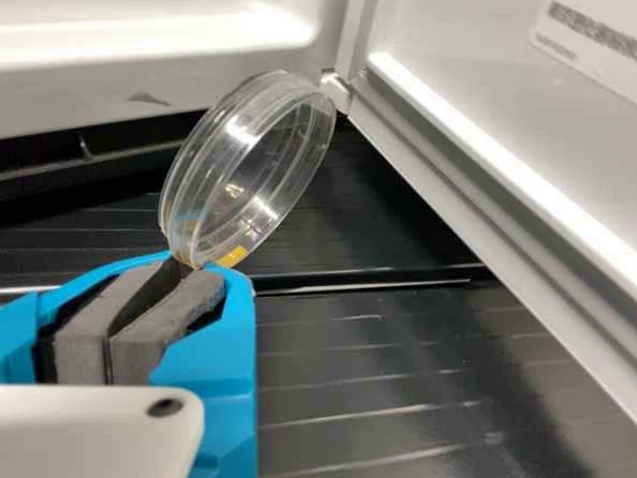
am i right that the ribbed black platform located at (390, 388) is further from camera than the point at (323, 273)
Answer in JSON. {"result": false}
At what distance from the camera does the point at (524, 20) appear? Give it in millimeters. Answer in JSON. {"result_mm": 172}
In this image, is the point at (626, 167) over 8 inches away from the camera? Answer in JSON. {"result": false}
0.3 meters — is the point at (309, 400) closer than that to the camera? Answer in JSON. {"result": true}
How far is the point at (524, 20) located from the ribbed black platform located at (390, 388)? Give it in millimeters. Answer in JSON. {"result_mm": 147}
